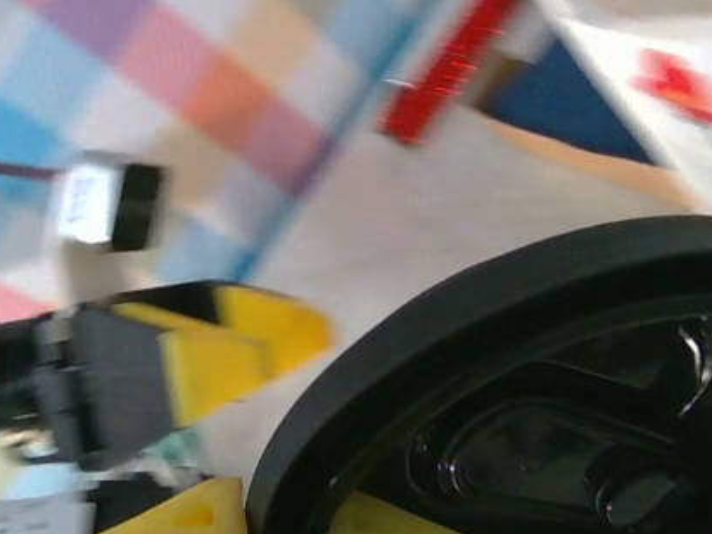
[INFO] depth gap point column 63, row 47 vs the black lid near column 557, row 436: 55.1 centimetres
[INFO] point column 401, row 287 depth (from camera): 61.9 centimetres
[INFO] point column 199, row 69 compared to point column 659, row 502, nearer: point column 659, row 502
